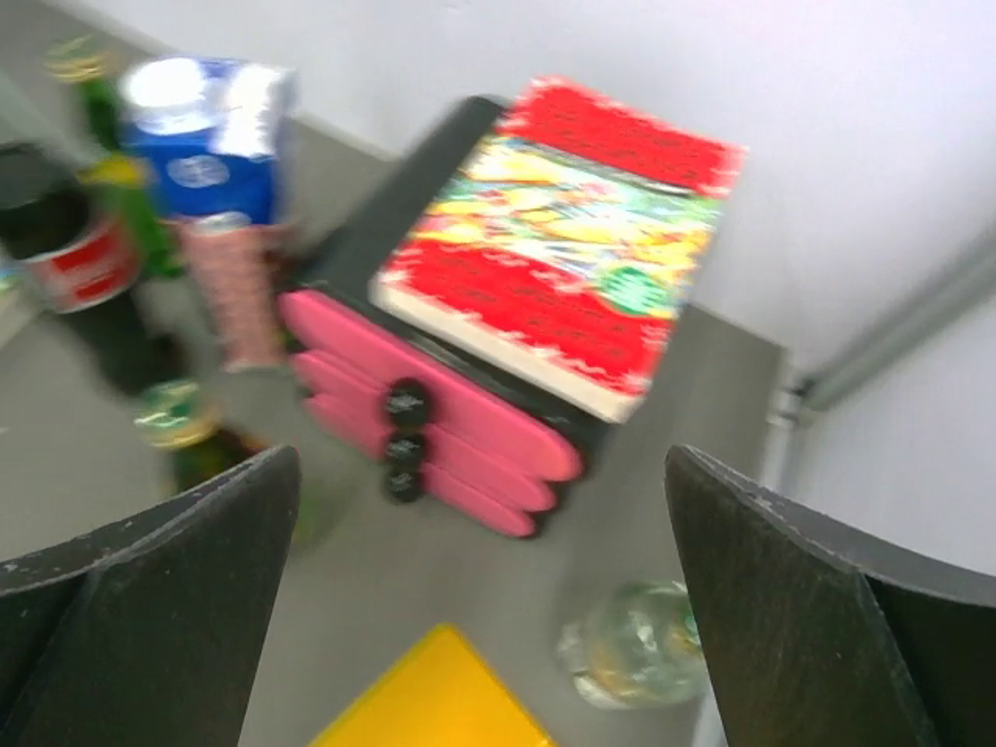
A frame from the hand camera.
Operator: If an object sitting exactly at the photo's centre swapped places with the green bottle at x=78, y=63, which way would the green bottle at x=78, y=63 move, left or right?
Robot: right
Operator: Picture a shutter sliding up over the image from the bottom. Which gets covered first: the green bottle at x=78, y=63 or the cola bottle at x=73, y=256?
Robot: the cola bottle
